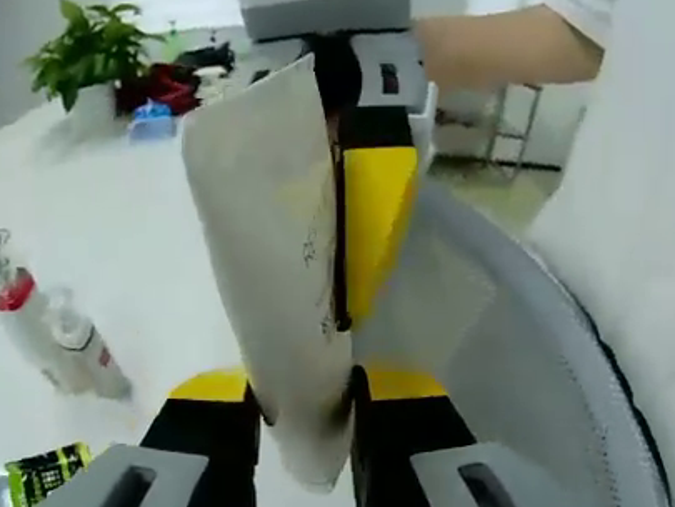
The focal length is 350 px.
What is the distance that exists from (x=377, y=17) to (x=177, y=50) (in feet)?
4.747

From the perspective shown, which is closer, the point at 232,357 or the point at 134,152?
the point at 232,357

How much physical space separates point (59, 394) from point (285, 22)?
357mm

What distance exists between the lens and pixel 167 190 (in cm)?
52.6

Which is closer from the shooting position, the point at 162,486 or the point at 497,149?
the point at 162,486

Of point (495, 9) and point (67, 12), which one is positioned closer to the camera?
point (67, 12)

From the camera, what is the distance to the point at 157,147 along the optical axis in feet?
2.150

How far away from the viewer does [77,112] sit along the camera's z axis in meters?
0.679

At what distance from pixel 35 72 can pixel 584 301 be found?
45.37 inches

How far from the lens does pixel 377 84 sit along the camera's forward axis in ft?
0.423

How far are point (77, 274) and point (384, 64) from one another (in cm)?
42.9

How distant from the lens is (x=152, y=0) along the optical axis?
4.960ft

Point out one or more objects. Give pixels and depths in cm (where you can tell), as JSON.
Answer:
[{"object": "potted plant", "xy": [92, 50], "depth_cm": 62.2}, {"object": "flat white pouch", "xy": [272, 220]}, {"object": "green-black sachet", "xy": [45, 472]}, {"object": "red cap", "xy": [12, 291], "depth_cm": 17.0}]

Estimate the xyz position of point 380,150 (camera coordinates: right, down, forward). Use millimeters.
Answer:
(14, -32, 109)

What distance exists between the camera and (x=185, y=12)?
162.2 cm

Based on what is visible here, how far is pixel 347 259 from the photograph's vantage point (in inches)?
3.82

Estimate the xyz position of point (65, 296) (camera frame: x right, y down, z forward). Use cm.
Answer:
(-18.5, 3.5, 19.0)

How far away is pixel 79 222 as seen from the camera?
1.428 feet
